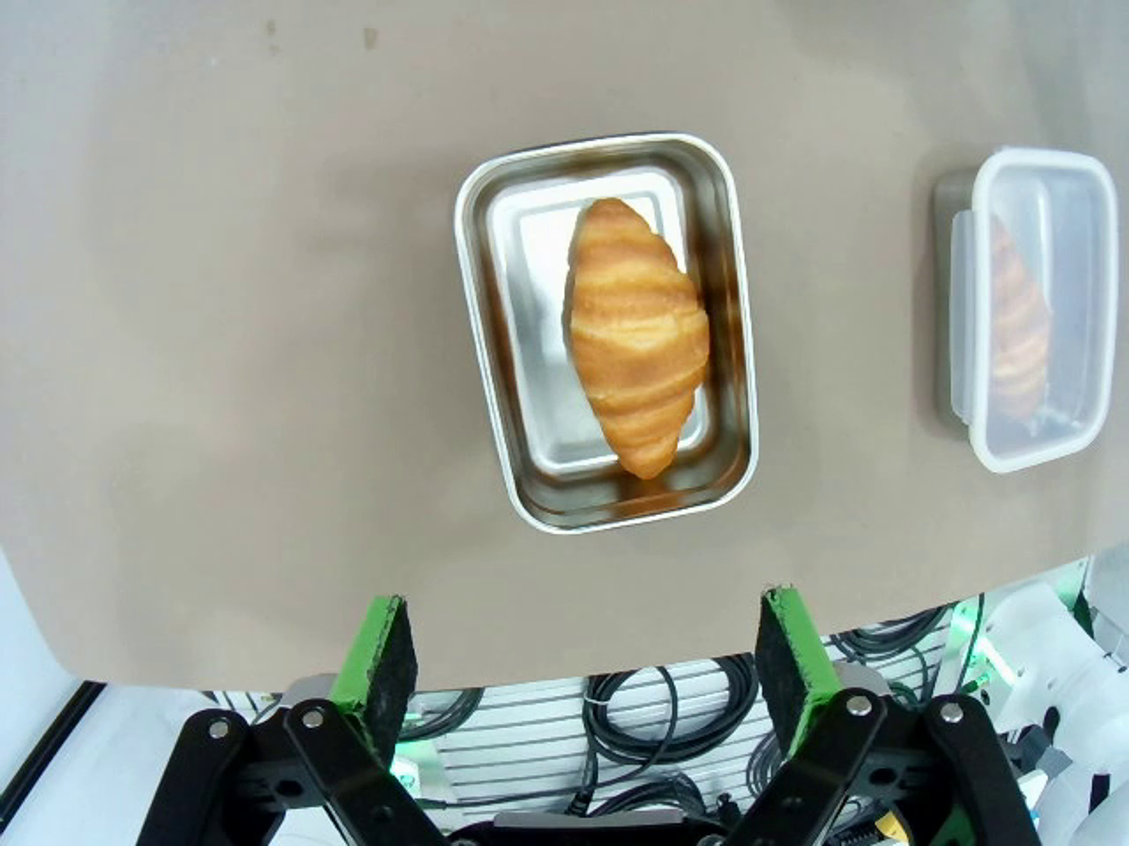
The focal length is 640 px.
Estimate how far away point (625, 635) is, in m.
0.410
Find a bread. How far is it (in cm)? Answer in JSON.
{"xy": [637, 318], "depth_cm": 29.3}
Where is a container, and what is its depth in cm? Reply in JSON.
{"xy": [1025, 224], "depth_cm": 33.2}
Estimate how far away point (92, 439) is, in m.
0.338
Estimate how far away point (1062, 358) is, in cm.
34.8
